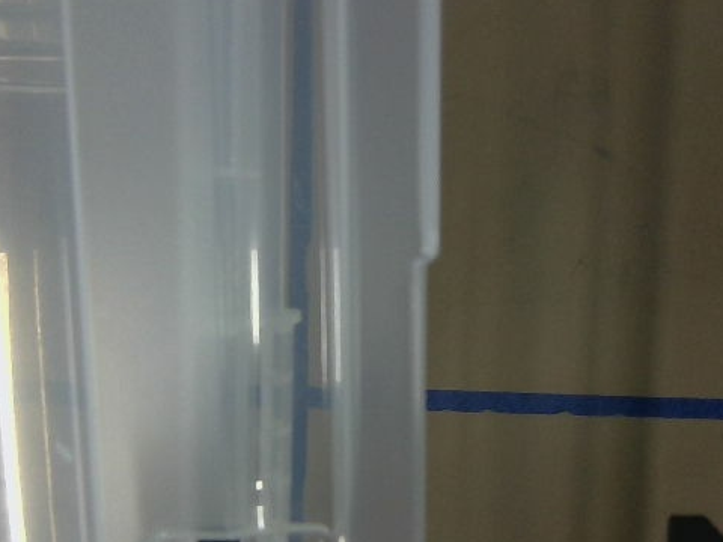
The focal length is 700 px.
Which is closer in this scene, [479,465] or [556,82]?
[556,82]

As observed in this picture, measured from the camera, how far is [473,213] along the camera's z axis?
12.07 inches

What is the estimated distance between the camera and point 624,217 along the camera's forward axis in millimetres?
306

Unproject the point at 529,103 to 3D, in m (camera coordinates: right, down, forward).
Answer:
(0.072, -0.072, 0.300)

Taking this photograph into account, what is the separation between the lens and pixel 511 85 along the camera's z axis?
0.299 m

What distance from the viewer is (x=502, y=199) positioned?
0.306 m

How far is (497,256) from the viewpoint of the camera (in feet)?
1.014

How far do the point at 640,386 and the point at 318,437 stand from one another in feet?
0.491

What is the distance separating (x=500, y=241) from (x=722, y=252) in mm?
100

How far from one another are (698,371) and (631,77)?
13.6 cm

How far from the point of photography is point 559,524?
325mm

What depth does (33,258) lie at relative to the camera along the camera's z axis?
310 mm

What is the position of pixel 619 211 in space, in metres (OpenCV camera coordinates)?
(0.114, -0.026, 0.306)

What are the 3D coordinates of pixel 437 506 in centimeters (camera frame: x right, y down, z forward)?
(3.6, 11.0, 32.4)

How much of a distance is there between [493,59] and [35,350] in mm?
236

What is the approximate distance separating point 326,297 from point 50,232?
12.1 centimetres

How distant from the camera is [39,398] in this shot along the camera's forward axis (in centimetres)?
31.8

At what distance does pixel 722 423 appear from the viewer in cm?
31.7

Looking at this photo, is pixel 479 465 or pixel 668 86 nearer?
pixel 668 86

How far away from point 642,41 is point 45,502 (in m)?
0.335
